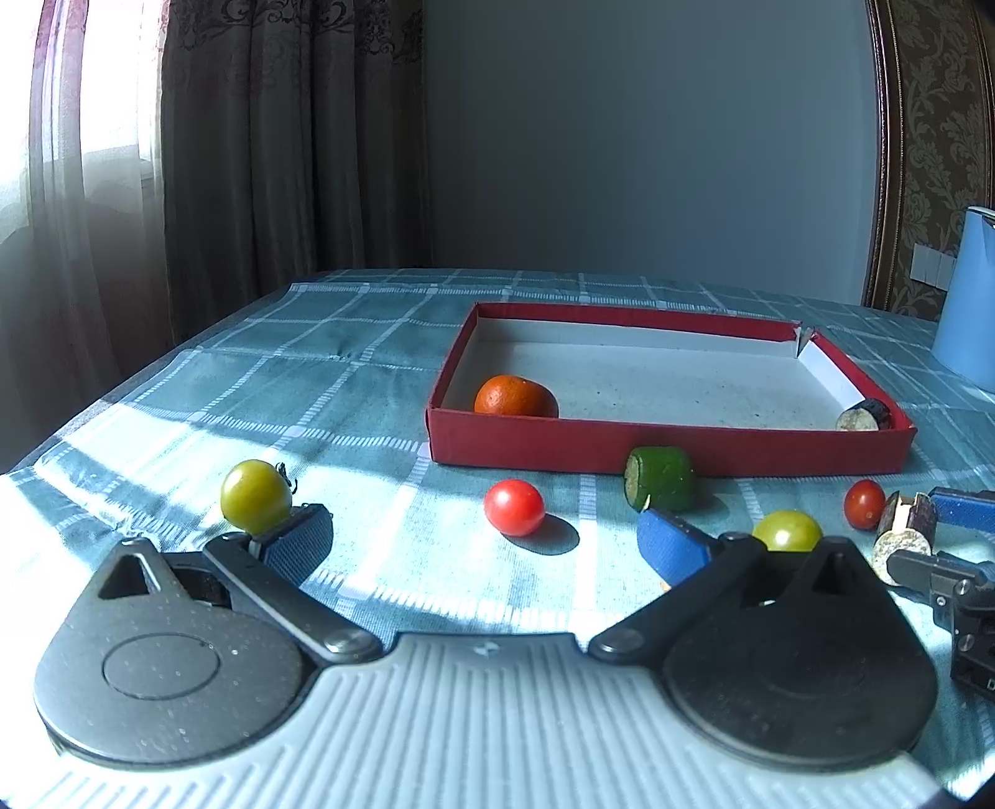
From the camera's view, is it untrue that the orange at (505, 394) is not to the right of the cucumber stub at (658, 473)?
Answer: no
Going by the picture, should the cucumber stub be shifted left or right to make it less off-centre?
Answer: left
Does the green tomato at (782, 529) fail to be farther from the camera than the orange at (505, 394)?
Answer: yes
Hit the red box at (731, 378) sideways toward the nearest side edge of the frame. Which way is that, left or right?
Answer: right
Suppose I mirror this picture across its vertical axis. Would the red box at (731, 378) then appear on the right or left?
Answer: left
